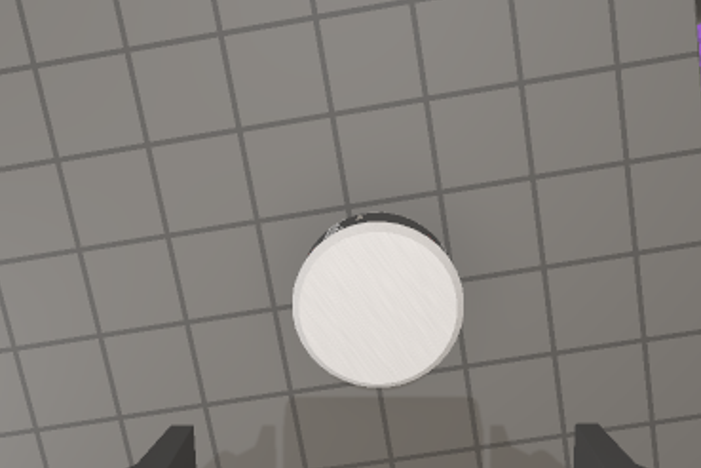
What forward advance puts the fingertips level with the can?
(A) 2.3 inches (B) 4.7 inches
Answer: (B) 4.7 inches
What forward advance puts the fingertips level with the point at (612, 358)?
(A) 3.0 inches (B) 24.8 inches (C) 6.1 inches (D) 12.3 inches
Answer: (C) 6.1 inches
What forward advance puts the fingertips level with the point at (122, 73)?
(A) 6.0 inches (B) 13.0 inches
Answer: (A) 6.0 inches
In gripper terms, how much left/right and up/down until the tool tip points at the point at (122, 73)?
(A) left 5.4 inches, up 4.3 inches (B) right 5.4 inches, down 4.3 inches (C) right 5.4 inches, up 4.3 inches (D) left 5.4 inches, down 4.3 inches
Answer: (A) left 5.4 inches, up 4.3 inches
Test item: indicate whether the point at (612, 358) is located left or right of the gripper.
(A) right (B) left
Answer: (A) right
